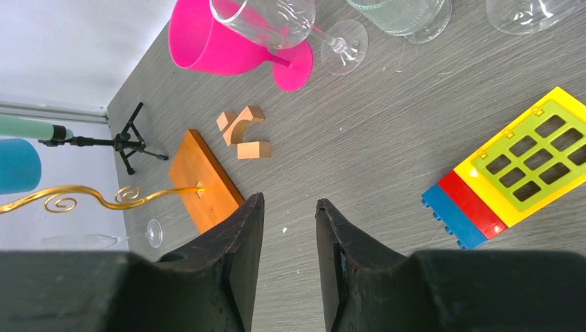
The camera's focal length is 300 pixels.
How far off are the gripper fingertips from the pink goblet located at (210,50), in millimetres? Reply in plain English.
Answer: Straight-line range from the fingertips to the pink goblet: 210 millimeters.
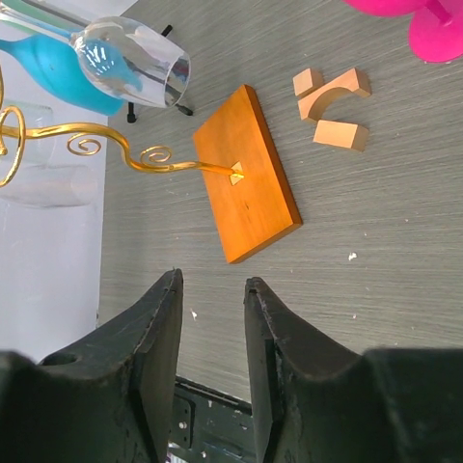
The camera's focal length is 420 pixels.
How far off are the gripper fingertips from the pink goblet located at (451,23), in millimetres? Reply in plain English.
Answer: Straight-line range from the fingertips to the pink goblet located at (451,23): 377 millimeters.
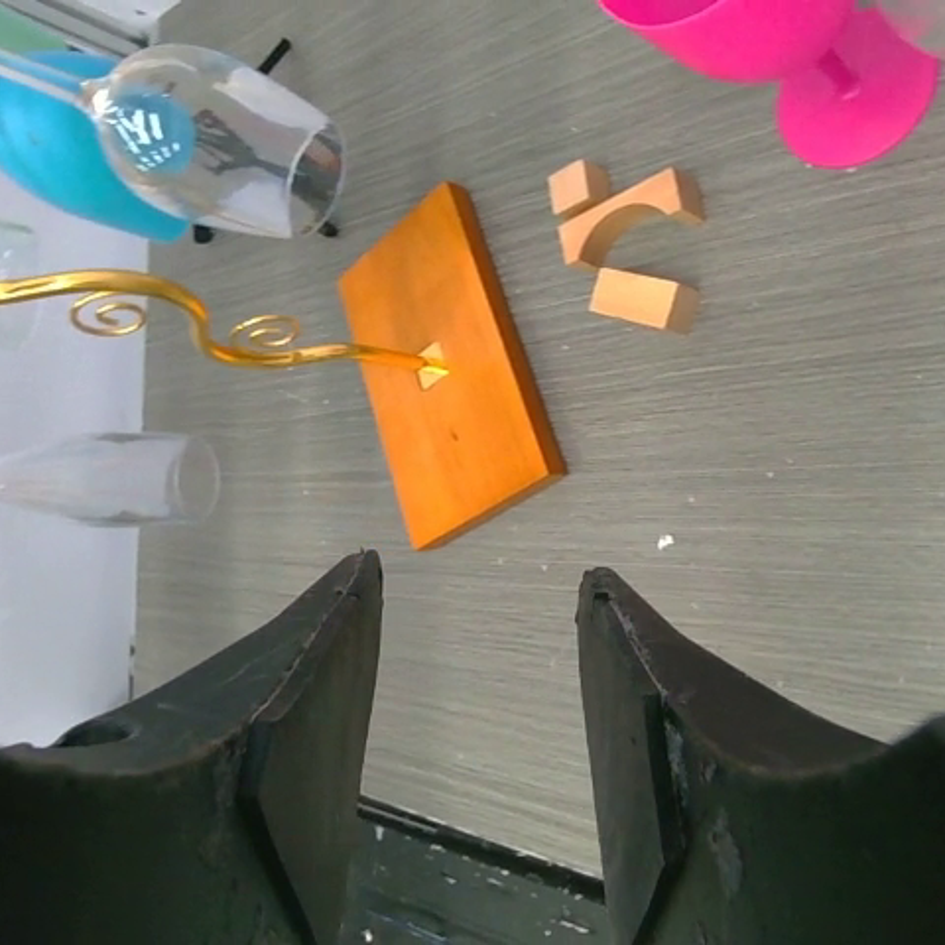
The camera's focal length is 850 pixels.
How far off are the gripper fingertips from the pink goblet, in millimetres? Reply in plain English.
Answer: Straight-line range from the fingertips to the pink goblet: 272 millimeters.
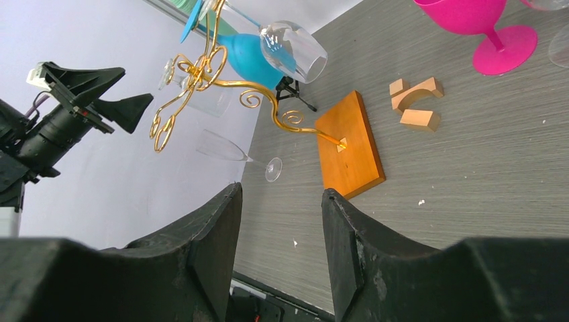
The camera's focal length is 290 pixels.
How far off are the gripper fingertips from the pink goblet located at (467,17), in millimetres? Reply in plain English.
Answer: Straight-line range from the fingertips to the pink goblet located at (467,17): 321 millimeters.
